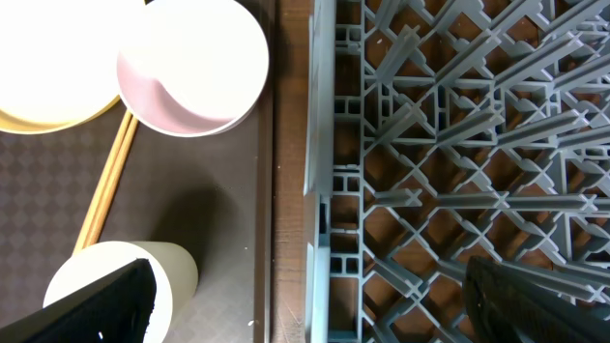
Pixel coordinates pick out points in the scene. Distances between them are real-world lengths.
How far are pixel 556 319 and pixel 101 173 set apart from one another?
12.41 inches

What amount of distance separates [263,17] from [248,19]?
56mm

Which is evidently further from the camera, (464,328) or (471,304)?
(464,328)

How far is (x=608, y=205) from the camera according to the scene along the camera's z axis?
25.0 cm

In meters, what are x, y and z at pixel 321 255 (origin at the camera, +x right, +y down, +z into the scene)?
(0.009, 0.047, 0.177)

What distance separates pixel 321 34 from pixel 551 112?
0.228 metres

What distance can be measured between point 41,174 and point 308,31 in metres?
0.275

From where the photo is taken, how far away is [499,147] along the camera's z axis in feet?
0.889

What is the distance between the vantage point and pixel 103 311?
7.3cm

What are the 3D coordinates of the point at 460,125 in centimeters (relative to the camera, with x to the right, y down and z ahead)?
(11.5, -3.4, 23.1)

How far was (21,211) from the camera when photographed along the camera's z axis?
27.0 cm

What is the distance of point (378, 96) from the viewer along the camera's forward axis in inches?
10.74

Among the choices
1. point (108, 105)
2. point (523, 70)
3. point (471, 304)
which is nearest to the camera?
point (471, 304)

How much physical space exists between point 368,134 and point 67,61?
0.282 m

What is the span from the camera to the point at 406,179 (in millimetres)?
270

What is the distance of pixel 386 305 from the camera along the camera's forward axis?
0.264 m

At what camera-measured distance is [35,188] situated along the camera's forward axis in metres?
0.272

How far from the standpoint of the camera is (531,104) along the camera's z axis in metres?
0.271

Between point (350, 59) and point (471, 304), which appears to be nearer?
point (471, 304)

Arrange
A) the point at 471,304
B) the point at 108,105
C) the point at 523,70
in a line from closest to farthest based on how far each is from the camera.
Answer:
the point at 471,304 → the point at 523,70 → the point at 108,105

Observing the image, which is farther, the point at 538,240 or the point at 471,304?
the point at 538,240

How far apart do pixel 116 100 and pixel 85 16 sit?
89 millimetres

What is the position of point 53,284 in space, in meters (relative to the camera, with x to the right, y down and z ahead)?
(-0.145, 0.065, 0.179)
